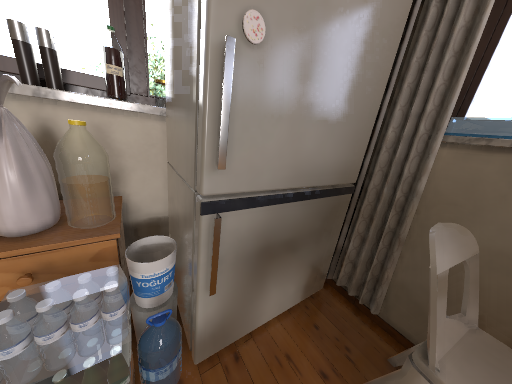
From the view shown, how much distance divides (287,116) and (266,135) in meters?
0.10

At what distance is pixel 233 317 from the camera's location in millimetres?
793

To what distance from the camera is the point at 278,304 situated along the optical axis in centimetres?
97.7

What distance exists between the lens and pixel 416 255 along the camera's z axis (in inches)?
36.25

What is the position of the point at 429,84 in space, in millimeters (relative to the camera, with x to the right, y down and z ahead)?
(782, -484, 811)

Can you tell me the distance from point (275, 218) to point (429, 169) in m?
0.73

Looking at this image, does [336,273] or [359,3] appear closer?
[359,3]

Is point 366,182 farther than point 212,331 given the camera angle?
Yes

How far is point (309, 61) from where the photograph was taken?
57.3 centimetres

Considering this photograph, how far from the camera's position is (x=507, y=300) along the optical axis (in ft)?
2.30

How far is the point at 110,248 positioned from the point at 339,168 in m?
1.01

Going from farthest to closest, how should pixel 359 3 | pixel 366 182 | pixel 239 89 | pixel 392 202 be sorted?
pixel 366 182
pixel 392 202
pixel 359 3
pixel 239 89

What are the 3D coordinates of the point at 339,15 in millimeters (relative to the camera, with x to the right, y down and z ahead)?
(269, -568, 579)

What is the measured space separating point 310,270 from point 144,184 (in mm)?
1072

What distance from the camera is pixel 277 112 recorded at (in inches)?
22.43

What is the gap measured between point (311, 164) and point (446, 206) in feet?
2.19

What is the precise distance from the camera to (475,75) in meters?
0.83

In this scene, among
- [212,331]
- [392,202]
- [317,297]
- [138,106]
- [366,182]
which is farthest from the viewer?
[317,297]

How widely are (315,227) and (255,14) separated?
0.84 m

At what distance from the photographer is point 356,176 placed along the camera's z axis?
98.9cm

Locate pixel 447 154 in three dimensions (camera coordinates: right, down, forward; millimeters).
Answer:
(857, -168, 805)

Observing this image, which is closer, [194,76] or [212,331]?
[194,76]

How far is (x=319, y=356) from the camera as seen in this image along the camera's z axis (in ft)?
2.92
